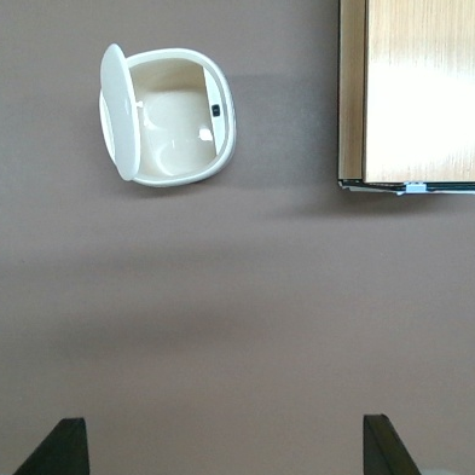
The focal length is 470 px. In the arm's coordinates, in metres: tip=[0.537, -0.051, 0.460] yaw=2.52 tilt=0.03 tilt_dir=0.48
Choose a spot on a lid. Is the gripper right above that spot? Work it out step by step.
Lid: at (117, 94)
Spot straight below the gripper: (258, 238)
Gap right in the image ≈ -0.123 m
Gap up in the image ≈ 0.157 m
Image right, in the arm's axes = (cos(yaw), sin(yaw)) = (cos(2.52), sin(2.52)) = (-0.813, 0.582)
Image up, in the arm's axes = (-sin(yaw), cos(yaw)) = (-0.582, -0.813)
Move = gap right · image right + gap up · image up = -0.123 · (-0.813, 0.582) + 0.157 · (-0.582, -0.813) = (0.009, -0.199) m
Target = tip + move = (0.537, -0.051) + (0.009, -0.199) = (0.546, -0.250) m
Length of the move = √(0.009² + (-0.199)²) = 0.199 m
Lined up (within 0.02 m)? 0.199 ≥ 0.02, so no
